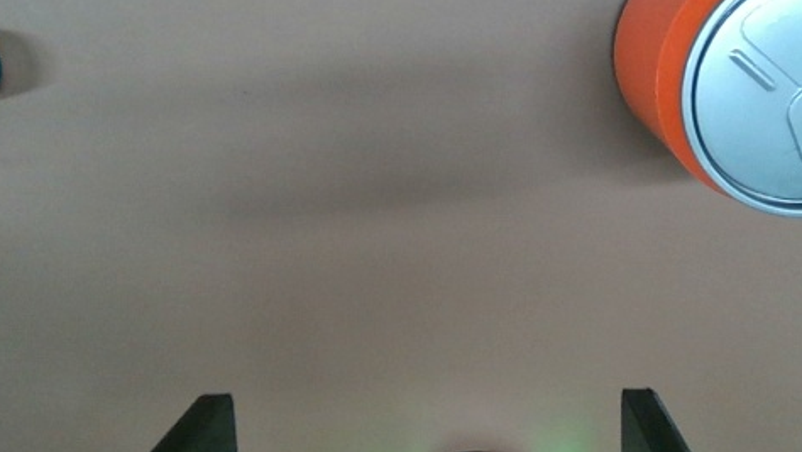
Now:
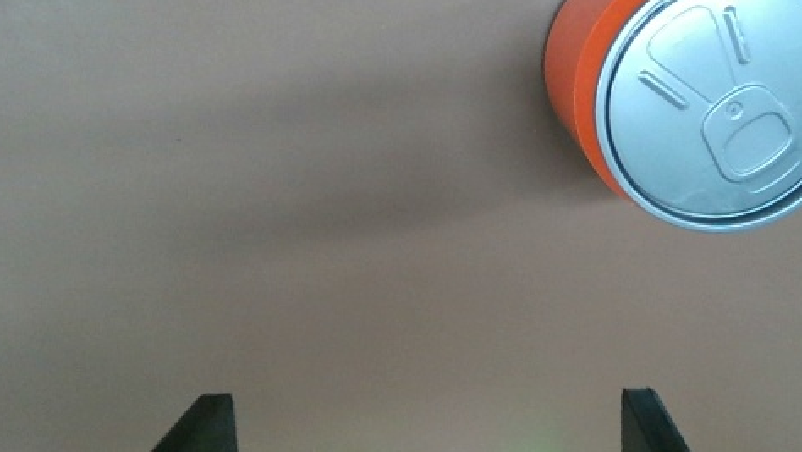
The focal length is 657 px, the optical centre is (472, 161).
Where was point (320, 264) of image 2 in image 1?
[373, 226]
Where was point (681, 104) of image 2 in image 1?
[769, 85]
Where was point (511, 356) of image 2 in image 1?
[553, 331]
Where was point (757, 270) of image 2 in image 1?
out of view
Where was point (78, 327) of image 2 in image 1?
[131, 270]
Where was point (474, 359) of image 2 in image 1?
[516, 332]
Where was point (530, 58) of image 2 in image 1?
[600, 35]
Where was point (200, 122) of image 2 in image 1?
[267, 77]
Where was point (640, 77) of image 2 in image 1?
[731, 55]
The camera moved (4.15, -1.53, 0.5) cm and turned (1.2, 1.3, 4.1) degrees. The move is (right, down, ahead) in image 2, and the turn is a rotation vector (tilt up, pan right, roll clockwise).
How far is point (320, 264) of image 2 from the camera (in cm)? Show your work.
Match in image 1: (373, 226)
Lens distortion: small
Without the rotation = (373, 226) rotated by (-1.2, -1.3, -4.1) degrees = (363, 248)
Disparity in x = 363 - 320 = 43 px
Pixels from centre = 363 - 472 = -109 px
Depth = (focal length * move right - pixels from centre * move ahead) / disparity = (657 * 4.15 - (-109) * 0.5) / 43 = (2726.55 - (-54.5)) / 43 = 2781.05 / 43 = 64.7 cm
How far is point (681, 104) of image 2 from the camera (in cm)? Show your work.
Match in image 1: (769, 85)
Lens distortion: small
Without the rotation = (769, 85) rotated by (-1.2, -1.3, -4.1) degrees = (745, 79)
Disparity in x = 745 - 681 = 64 px
Pixels from centre = 745 - 472 = 273 px
Depth = (focal length * move right - pixels from centre * move ahead) / disparity = (657 * 4.15 - 273 * 0.5) / 64 = (2726.55 - 136.5) / 64 = 2590.05 / 64 = 40.5 cm
